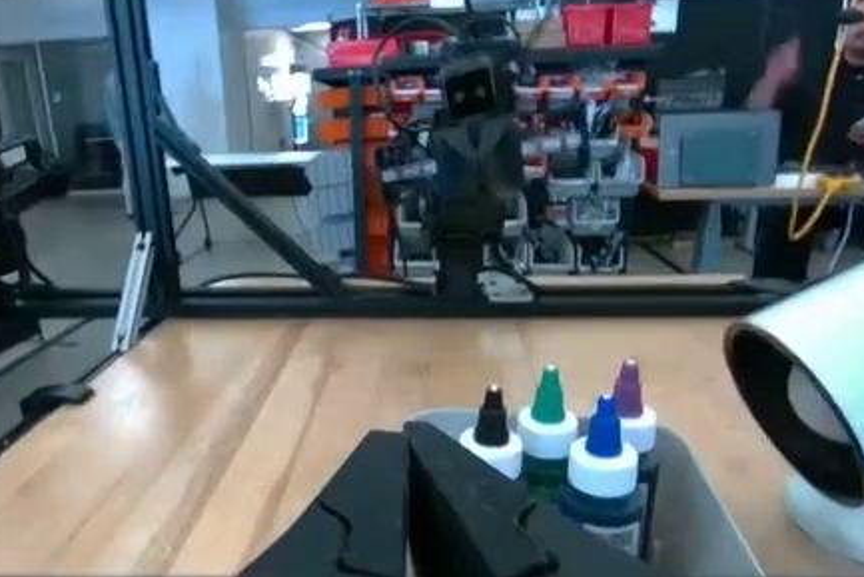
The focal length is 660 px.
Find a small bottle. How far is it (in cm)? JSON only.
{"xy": [601, 502], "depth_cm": 27.8}
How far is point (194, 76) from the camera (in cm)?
451.8
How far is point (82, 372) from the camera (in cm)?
64.8
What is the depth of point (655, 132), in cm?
211.6
